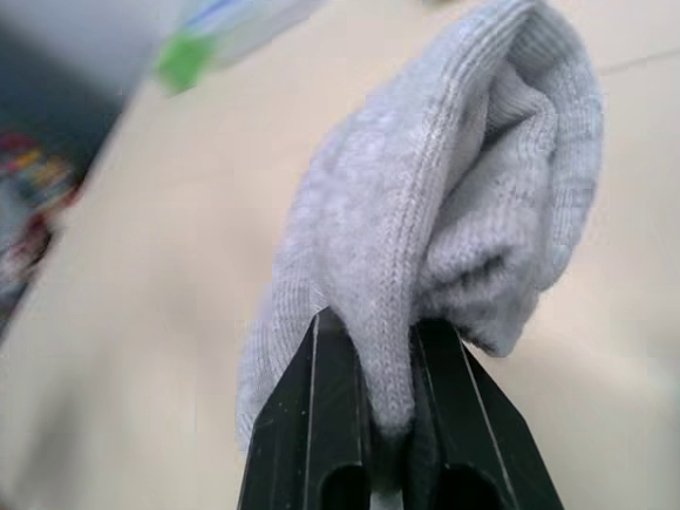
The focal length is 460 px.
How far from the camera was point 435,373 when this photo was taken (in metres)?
0.066

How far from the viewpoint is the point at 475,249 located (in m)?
0.068

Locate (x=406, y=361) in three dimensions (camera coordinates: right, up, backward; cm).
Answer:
(1.0, -1.5, -6.6)

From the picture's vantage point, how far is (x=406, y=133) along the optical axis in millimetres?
69

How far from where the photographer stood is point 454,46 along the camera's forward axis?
0.231 feet

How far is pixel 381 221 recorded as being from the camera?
6.6cm

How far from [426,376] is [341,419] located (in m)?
0.015

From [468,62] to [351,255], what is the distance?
0.034 metres

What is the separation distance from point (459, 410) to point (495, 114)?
0.172ft

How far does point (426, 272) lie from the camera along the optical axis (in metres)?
0.071

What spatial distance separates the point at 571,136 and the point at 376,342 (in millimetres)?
51

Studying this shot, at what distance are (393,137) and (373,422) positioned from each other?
4.3 cm

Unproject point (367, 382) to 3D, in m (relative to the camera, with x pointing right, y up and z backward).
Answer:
(0.004, -0.018, -0.066)

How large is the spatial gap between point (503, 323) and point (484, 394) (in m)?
0.020

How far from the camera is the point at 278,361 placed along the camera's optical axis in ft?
0.368

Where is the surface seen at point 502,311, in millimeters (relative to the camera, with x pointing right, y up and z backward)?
(27, -9, -77)

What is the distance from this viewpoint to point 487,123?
0.083 meters

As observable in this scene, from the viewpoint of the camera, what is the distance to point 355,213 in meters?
0.073

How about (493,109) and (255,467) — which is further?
(493,109)

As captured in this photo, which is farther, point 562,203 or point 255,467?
point 562,203
